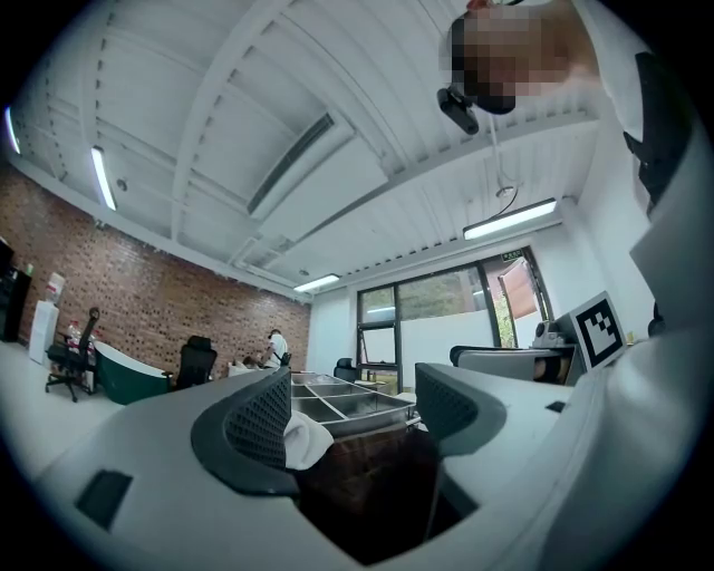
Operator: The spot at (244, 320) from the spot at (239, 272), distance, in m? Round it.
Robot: 1.1 meters
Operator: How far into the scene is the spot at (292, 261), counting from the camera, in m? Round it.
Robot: 3.5 meters
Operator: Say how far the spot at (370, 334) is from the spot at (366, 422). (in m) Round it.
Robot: 3.6 meters
